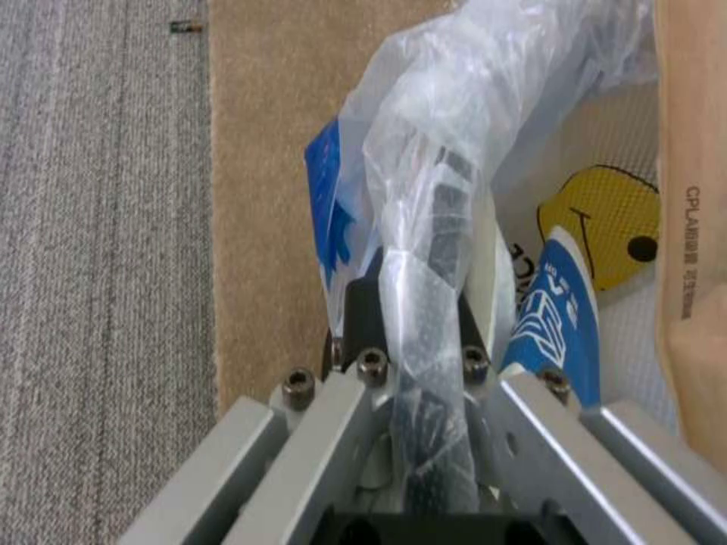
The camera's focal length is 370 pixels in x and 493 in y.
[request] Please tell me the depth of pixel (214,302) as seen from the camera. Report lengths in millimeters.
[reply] 379 mm.
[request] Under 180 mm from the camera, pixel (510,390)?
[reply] Yes.
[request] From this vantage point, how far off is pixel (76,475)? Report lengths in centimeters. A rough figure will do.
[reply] 32 cm.
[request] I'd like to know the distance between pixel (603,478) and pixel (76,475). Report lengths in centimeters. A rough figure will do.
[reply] 40 cm.
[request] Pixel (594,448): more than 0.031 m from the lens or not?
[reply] Yes.
